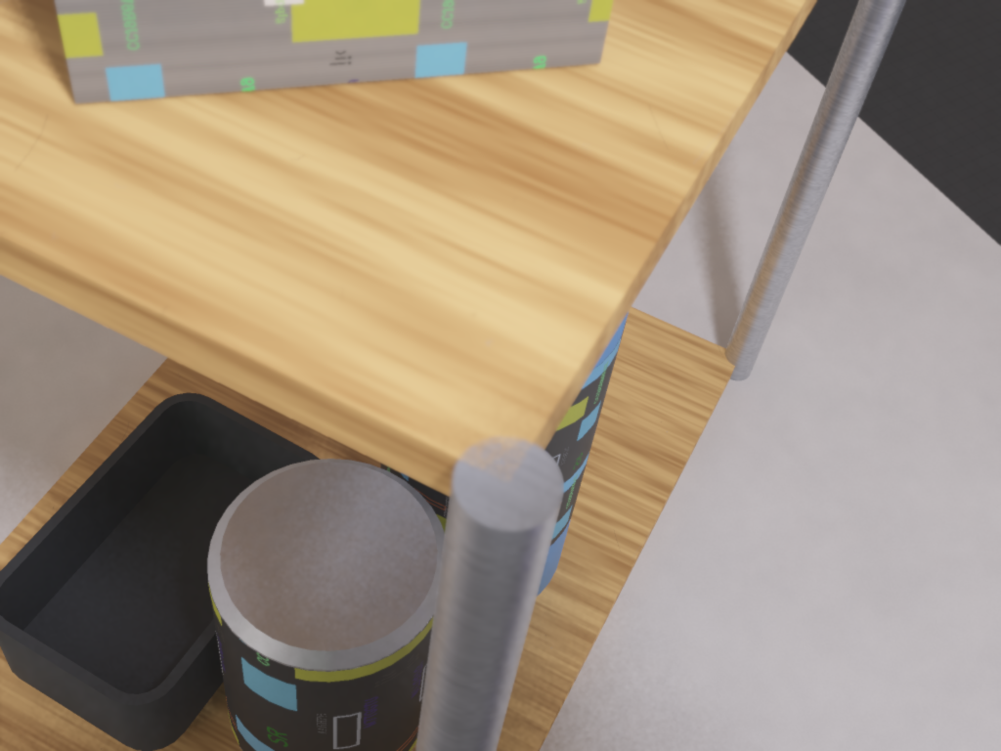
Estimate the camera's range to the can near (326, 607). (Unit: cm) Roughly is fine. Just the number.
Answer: 39
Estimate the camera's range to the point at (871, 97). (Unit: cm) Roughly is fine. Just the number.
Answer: 221
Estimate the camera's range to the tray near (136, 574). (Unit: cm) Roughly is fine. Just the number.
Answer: 51
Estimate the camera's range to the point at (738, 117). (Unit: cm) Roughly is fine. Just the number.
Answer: 23
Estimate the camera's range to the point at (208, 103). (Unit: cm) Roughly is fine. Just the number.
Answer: 21
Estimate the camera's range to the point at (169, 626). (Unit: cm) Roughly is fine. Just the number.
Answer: 49
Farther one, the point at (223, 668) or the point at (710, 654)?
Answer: point at (710, 654)
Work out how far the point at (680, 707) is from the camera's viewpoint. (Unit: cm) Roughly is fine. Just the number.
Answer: 51
